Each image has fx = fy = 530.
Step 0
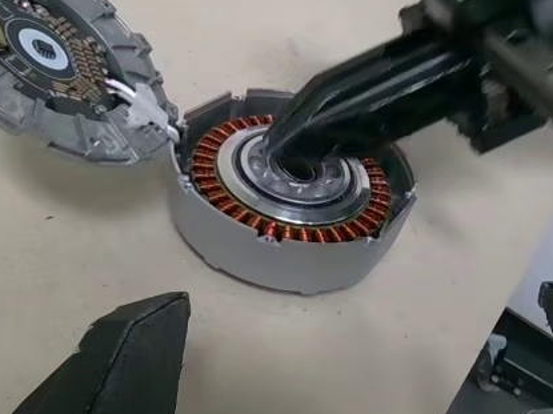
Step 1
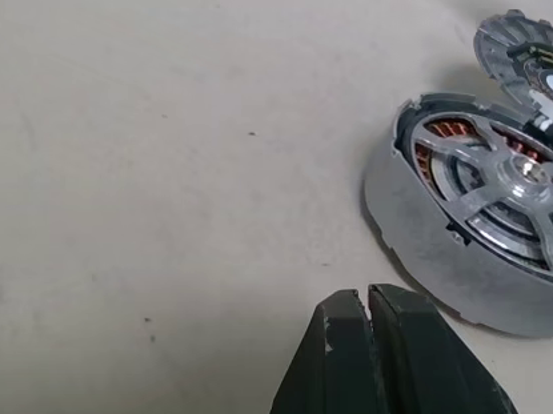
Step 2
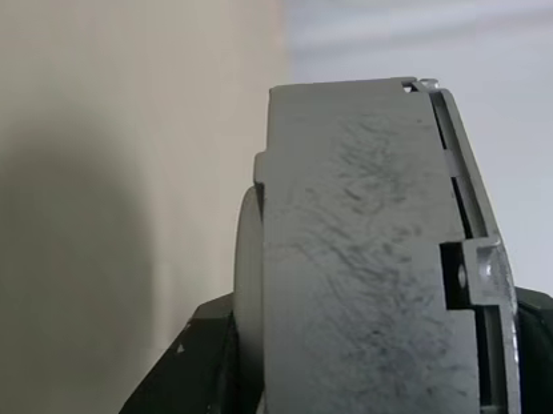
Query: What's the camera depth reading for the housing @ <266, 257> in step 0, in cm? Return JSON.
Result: {"answer_cm": 16.8}
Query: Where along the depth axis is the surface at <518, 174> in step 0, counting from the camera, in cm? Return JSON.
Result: {"answer_cm": 26.1}
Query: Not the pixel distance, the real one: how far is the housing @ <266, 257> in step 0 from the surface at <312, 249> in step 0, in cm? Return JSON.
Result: {"answer_cm": 1.5}
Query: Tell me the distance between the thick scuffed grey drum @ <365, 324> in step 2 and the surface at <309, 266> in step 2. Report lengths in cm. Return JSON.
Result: {"answer_cm": 1.1}
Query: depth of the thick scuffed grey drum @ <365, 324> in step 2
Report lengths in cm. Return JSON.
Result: {"answer_cm": 6.9}
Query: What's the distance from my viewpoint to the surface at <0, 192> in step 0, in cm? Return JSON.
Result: {"answer_cm": 17.8}
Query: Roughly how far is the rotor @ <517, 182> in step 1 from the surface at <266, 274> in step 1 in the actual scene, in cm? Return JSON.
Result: {"answer_cm": 8.9}
